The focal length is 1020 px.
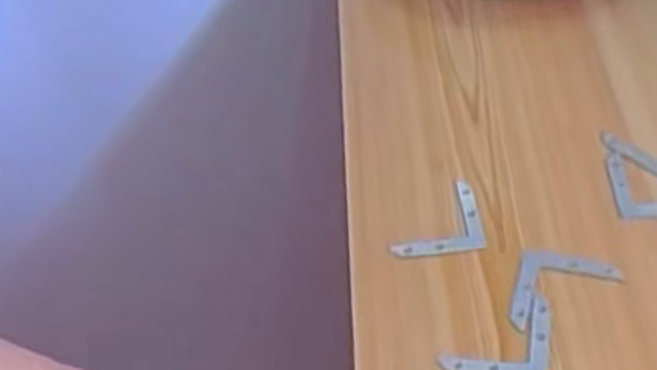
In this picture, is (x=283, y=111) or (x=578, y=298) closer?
(x=578, y=298)

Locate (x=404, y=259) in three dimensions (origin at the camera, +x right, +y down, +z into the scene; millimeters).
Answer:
(33, 33, 445)

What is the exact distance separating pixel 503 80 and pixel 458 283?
0.143 meters

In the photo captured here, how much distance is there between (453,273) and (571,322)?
0.179ft

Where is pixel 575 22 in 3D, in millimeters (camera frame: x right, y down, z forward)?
(141, -93, 573)

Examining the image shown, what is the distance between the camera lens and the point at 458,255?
0.442 meters

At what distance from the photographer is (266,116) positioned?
482 mm

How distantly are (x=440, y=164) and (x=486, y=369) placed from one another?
122 millimetres

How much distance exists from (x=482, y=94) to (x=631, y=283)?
140 mm

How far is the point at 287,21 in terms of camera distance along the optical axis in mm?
439

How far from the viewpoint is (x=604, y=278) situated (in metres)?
0.428

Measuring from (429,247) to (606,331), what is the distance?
0.086 metres

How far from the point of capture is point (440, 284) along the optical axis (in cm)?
43.2

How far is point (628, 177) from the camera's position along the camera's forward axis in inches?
18.85

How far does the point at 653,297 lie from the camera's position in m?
0.415

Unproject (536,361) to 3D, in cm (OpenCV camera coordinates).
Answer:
(8.2, 7.0, 40.0)

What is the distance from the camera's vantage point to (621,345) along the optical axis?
1.312 feet

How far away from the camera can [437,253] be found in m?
0.447
